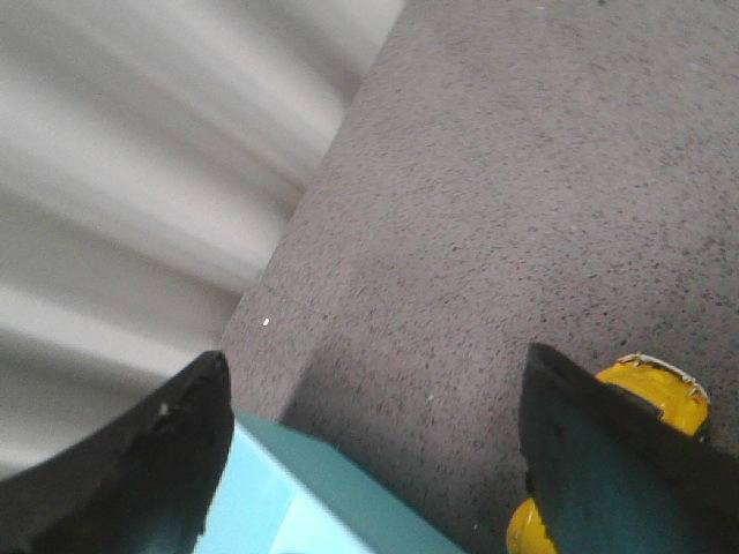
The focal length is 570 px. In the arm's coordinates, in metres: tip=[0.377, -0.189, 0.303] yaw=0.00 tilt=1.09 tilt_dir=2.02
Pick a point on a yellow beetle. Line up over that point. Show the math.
Yellow beetle: pixel (655, 383)
Spot straight below the gripper: (640, 529)
Error right in the image ≈ 0.025 m
Error up in the image ≈ 0.051 m
Image right, in the arm's axes = (cos(yaw), sin(yaw)) = (cos(0.00), sin(0.00)) = (1.000, 0.000)
Image up, in the arm's axes = (-sin(yaw), cos(yaw)) = (0.000, 1.000)
Move = error right × image right + error up × image up = 0.025 × (1.000, 0.000) + 0.051 × (0.000, 1.000) = (0.025, 0.051) m
New position = tip + move = (0.377, -0.189) + (0.025, 0.051) = (0.402, -0.138) m
Distance to move = √(0.025² + 0.051²) = 0.057 m
Already lined up (within 0.02 m)? 0.057 ≥ 0.02, so no
